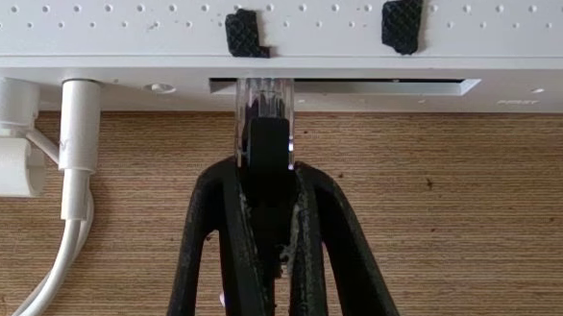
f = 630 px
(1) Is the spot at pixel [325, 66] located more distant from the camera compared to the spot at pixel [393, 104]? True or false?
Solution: False.
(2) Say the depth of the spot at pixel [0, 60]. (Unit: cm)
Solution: 12.1
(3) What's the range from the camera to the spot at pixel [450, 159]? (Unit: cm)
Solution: 15.5
